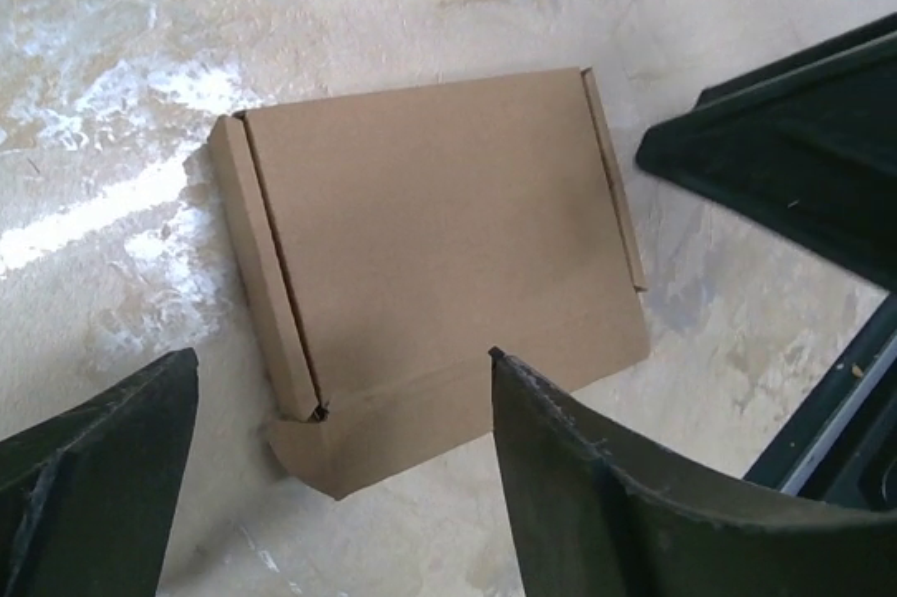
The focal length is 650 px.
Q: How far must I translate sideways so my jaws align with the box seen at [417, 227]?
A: 2.0 centimeters to the right, more or less.
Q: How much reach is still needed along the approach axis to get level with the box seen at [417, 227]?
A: About 5.0 centimeters, forward only.
